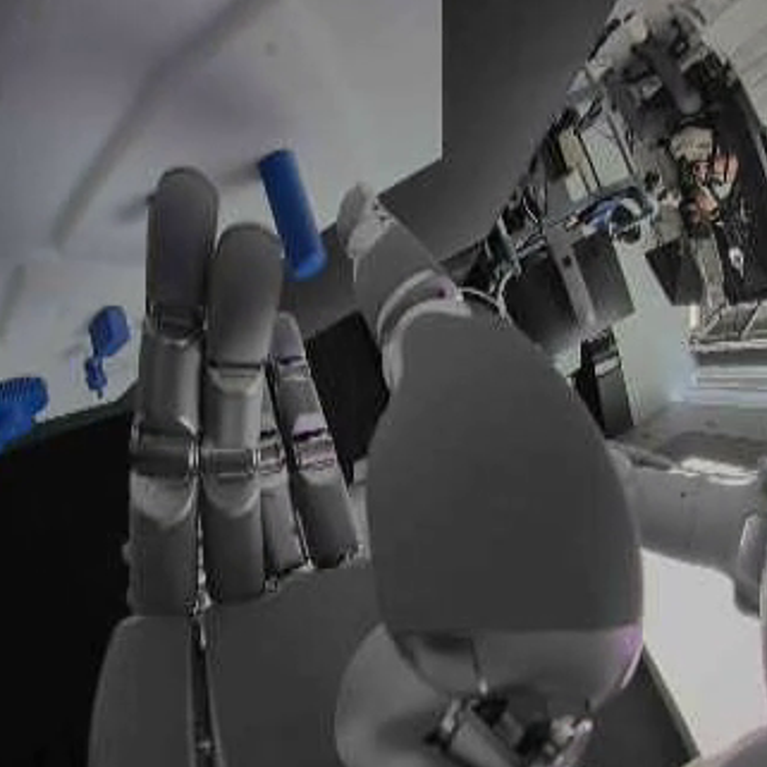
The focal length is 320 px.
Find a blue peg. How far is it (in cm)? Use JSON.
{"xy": [290, 211], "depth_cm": 11.6}
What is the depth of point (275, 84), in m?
0.091
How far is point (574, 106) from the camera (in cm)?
86.9
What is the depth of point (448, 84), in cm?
13.6
